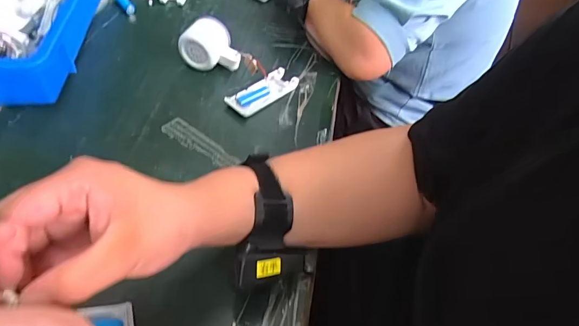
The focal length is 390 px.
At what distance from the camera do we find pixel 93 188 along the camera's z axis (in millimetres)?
257

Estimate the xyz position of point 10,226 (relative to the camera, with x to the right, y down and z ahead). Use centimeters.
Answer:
(-15.6, 3.6, 22.8)

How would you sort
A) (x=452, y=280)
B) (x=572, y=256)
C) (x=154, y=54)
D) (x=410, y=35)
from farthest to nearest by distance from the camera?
(x=154, y=54) → (x=410, y=35) → (x=452, y=280) → (x=572, y=256)

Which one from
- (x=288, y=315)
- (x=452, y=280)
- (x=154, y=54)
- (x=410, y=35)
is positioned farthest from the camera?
(x=154, y=54)

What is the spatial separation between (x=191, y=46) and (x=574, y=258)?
1.660 ft

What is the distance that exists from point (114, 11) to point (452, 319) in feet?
2.16

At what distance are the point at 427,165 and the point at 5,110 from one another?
0.50m

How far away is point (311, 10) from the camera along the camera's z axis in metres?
0.61

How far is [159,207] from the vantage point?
0.27 meters

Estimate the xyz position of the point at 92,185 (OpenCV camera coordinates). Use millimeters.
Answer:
(-125, 14, 257)

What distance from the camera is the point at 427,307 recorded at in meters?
0.34

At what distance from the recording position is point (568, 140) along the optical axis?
23.3 cm

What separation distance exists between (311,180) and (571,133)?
0.673ft

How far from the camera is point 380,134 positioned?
17.17 inches

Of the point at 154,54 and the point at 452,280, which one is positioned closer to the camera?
the point at 452,280

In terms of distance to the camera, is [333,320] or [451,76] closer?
[333,320]

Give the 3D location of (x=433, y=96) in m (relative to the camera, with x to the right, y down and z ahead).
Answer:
(0.269, -0.123, 0.727)

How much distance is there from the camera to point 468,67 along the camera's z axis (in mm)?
688

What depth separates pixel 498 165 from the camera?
272mm

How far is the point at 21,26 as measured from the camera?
53.0 cm

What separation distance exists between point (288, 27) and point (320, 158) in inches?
14.29

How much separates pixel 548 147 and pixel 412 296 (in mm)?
200
